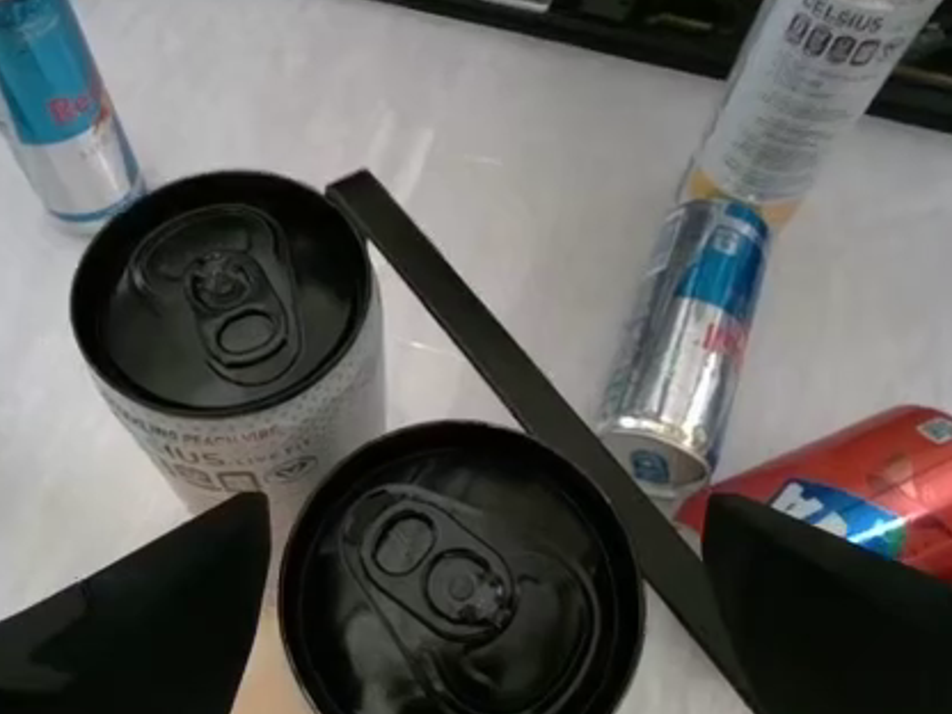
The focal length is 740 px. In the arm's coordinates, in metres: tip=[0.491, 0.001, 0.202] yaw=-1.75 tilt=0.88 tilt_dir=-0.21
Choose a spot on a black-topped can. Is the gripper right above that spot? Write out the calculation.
Black-topped can: at (461, 582)
Spot straight below the gripper: (479, 535)
Gap right in the picture: about -0.003 m
Gap up in the picture: about -0.007 m
Picture right, in the arm's axes = (cos(yaw), sin(yaw)) = (cos(-1.75), sin(-1.75)) = (-0.178, -0.984)
Picture up, in the arm's axes = (-sin(yaw), cos(yaw)) = (0.984, -0.178)
Move = gap right * picture right + gap up * picture up = -0.003 * (-0.178, -0.984) + (-0.007) * (0.984, -0.178) = (-0.006, 0.004) m
New position = tip + move = (0.491, 0.001) + (-0.006, 0.004) = (0.485, 0.005) m
Length of the move = sqrt((-0.006)^2 + 0.004^2) = 0.007 m
Lined up (within 0.02 m)? 0.007 < 0.02, so yes
